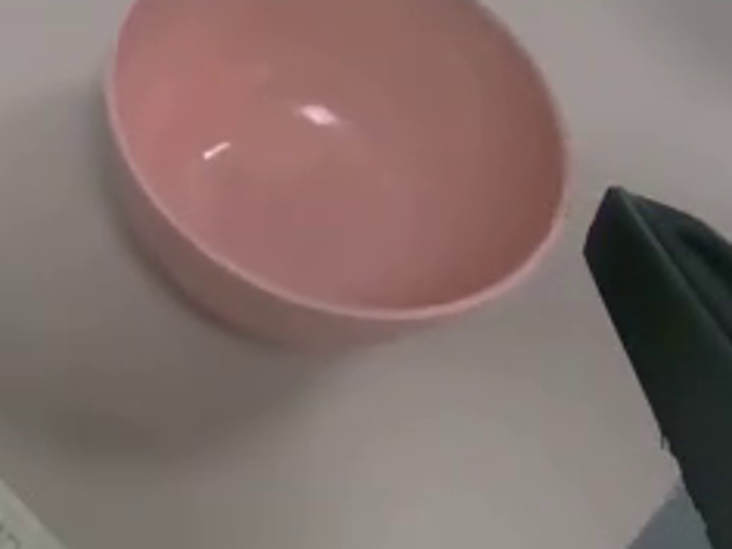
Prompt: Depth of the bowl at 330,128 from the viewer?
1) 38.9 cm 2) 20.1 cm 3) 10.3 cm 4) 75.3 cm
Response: 1

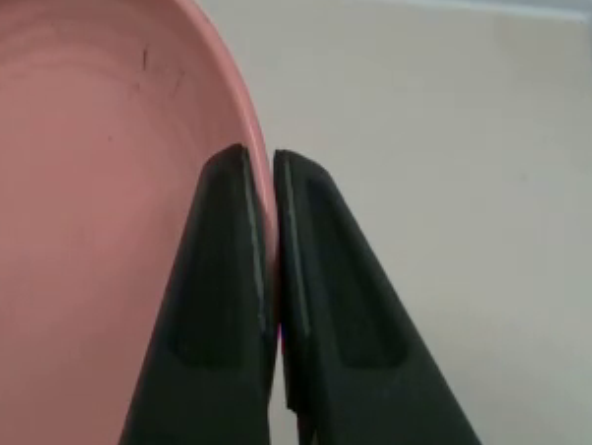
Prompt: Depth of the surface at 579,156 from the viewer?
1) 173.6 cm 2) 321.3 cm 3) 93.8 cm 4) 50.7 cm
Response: 4

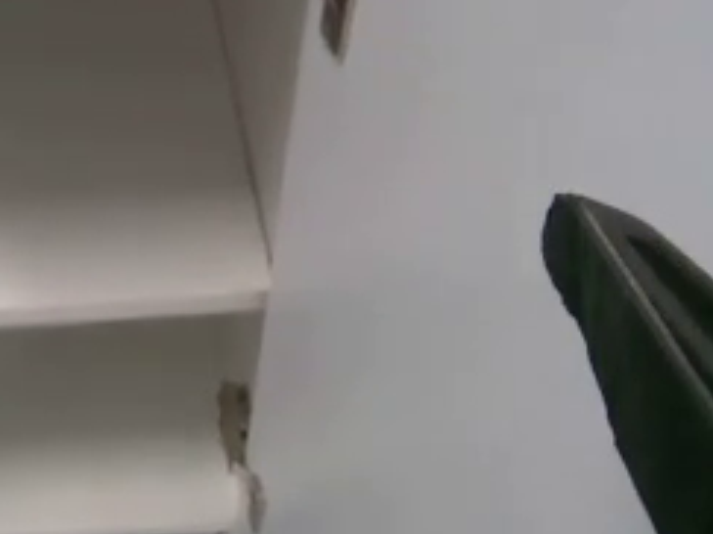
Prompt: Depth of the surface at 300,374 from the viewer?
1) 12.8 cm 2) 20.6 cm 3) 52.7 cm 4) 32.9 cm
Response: 3

